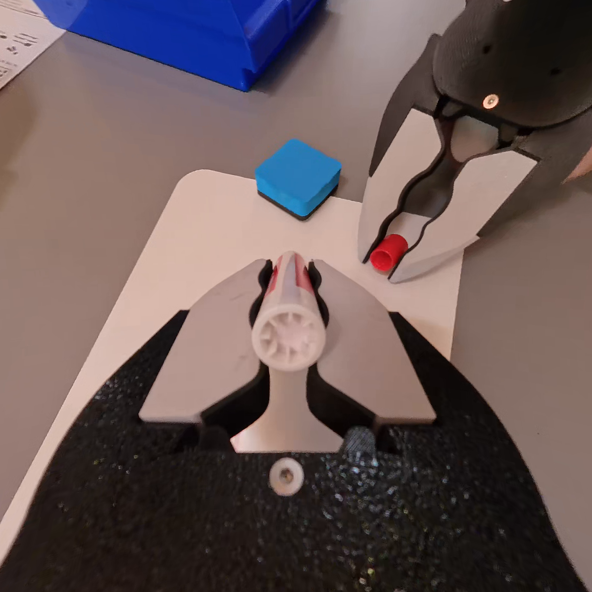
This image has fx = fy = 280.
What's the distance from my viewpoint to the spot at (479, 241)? 0.207 meters.
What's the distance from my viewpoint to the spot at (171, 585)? 0.039 meters.
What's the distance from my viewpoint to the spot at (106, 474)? 0.053 meters.
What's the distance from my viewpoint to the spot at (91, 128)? 0.253 meters.
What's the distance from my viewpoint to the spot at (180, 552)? 0.042 meters.
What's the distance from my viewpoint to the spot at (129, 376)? 0.071 meters.
